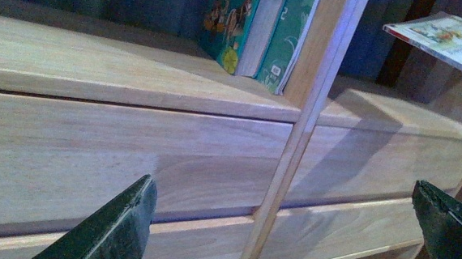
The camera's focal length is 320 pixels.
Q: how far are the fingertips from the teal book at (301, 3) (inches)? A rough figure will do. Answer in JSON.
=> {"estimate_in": 14}
